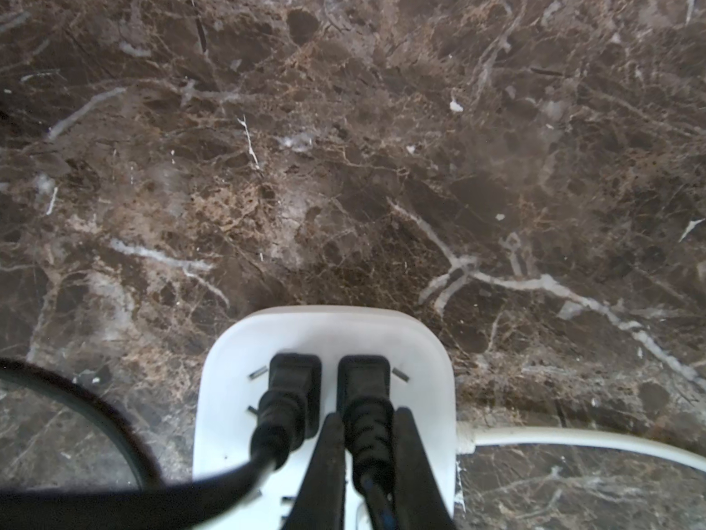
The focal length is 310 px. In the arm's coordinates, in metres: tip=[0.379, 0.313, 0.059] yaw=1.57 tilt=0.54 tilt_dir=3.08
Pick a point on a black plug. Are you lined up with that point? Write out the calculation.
Black plug: at (289, 406)
Where the gripper would land: (370, 430)
Offset right in the picture ≈ -0.024 m
Offset up in the picture ≈ 0.009 m
Picture right, in the arm's axes = (cos(yaw), sin(yaw)) = (cos(1.57), sin(1.57)) = (0.001, 1.000)
Picture up, in the arm's axes = (-sin(yaw), cos(yaw)) = (-1.000, 0.001)
Move = offset right × picture right + offset up × picture up = -0.024 × (0.001, 1.000) + 0.009 × (-1.000, 0.001) = (-0.009, -0.024) m
New position = tip + move = (0.379, 0.313) + (-0.009, -0.024) = (0.370, 0.289) m
Distance to move = √((-0.009)² + (-0.024)²) = 0.026 m
Lined up (within 0.02 m)? 0.026 ≥ 0.02, so no
